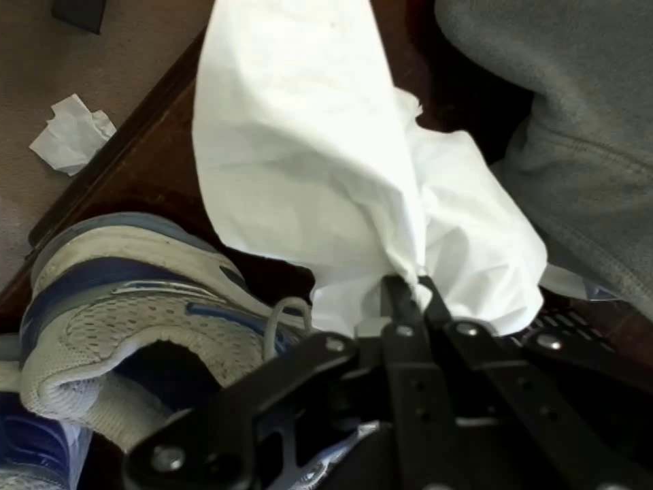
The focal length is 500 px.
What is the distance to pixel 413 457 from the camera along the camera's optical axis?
0.076 m

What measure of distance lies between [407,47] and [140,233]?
0.543 ft

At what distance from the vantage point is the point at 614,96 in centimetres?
22.1

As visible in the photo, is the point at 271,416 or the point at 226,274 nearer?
the point at 271,416

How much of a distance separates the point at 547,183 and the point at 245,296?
16.2 centimetres

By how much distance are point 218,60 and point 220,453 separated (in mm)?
115

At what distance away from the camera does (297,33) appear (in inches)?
6.24

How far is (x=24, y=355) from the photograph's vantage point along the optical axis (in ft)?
0.644

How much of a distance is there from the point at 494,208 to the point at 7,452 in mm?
240

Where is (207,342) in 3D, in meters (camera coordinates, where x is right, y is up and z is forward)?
(-0.052, -0.043, 0.218)

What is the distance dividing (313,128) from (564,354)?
92mm

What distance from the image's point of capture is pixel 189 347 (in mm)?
221

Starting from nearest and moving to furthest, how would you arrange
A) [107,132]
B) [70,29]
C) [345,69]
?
[345,69] → [70,29] → [107,132]

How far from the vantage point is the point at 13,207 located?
1.057 m

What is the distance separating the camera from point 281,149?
158 mm

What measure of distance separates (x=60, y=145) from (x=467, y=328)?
1.083 m

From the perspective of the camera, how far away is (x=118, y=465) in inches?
13.60

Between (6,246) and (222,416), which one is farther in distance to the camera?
(6,246)

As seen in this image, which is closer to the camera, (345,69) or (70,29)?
(345,69)

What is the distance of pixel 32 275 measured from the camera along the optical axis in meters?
0.254

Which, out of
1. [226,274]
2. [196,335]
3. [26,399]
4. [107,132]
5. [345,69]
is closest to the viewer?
[345,69]

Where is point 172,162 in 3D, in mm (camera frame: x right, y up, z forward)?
(-81, 43, 261)

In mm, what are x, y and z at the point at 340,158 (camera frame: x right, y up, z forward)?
(4, 27, 153)
